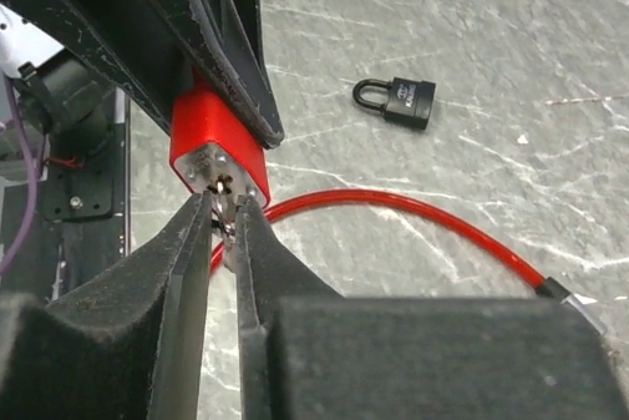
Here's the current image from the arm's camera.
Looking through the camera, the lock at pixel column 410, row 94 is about 0.601 m away.
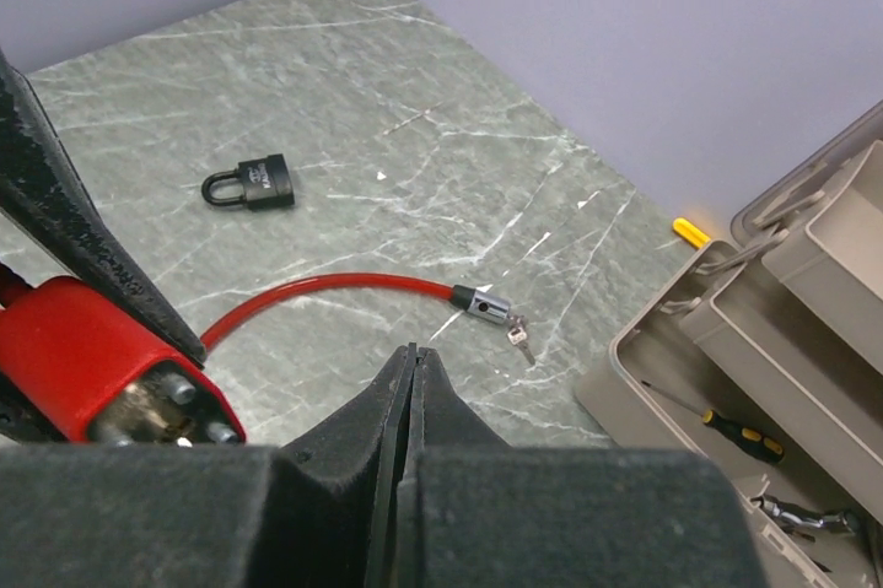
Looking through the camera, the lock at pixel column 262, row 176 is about 0.546 m away.
